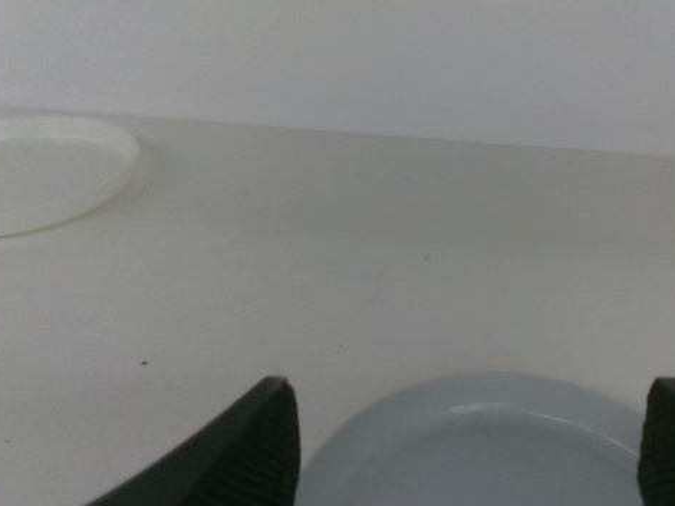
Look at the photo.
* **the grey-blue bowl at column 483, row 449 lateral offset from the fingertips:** Right by 0.6 inches
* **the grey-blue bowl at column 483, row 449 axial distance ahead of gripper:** 5.9 inches
